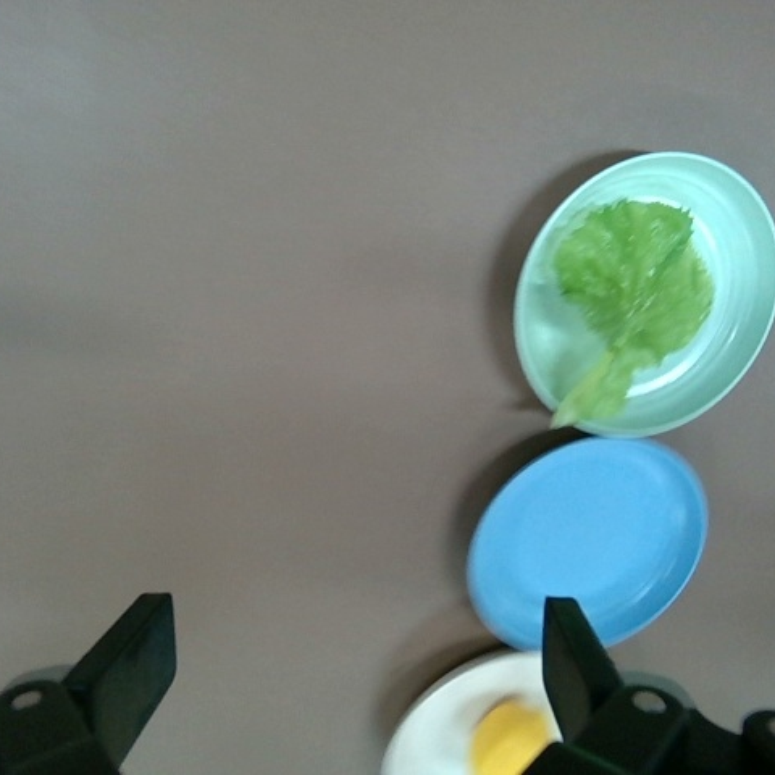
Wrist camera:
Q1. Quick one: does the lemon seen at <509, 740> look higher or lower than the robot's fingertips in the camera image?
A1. lower

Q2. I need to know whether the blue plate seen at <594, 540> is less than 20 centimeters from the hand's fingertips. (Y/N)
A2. N

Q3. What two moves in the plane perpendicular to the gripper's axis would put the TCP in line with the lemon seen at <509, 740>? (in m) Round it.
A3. 0.10 meters to the right and 0.26 meters down

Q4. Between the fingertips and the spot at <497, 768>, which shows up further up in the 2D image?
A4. the fingertips

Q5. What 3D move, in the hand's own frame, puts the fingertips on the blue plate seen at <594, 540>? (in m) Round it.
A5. 0.17 meters to the right, 0.09 meters down and 0.34 meters forward

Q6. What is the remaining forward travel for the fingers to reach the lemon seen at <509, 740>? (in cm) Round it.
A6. 34 centimeters

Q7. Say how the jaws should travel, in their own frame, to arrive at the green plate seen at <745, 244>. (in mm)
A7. 258 millimeters to the right, 144 millimeters up and 293 millimeters forward

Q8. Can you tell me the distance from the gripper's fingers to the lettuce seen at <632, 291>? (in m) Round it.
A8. 0.35 meters

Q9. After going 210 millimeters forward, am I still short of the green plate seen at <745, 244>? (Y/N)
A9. Y

